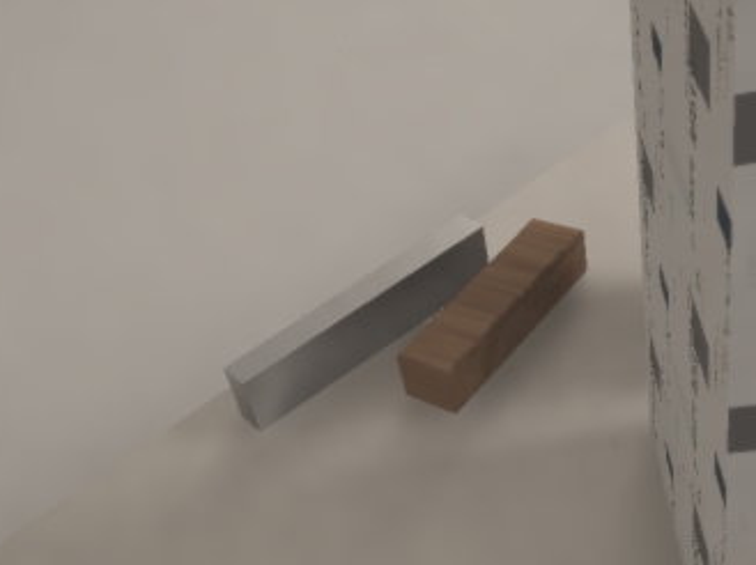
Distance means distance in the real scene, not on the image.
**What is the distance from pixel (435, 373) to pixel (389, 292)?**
About 4 centimetres.

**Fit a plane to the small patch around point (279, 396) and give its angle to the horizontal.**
About 90°.

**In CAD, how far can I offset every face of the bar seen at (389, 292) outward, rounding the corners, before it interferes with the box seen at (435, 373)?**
About 1 centimetre.

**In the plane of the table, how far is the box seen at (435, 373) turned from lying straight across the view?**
About 52°.

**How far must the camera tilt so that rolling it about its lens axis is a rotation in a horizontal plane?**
About 54°.

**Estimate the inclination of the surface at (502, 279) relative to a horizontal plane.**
About 0°.

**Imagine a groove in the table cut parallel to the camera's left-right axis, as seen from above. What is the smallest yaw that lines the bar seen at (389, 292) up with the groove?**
About 39°.

